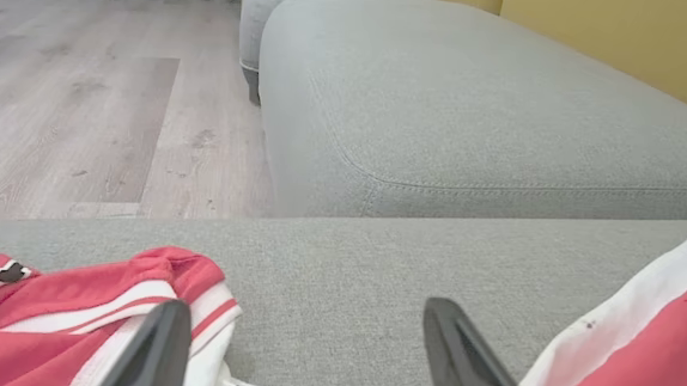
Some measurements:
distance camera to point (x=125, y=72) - 207 cm
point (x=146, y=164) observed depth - 137 cm
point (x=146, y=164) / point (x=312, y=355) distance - 121 cm
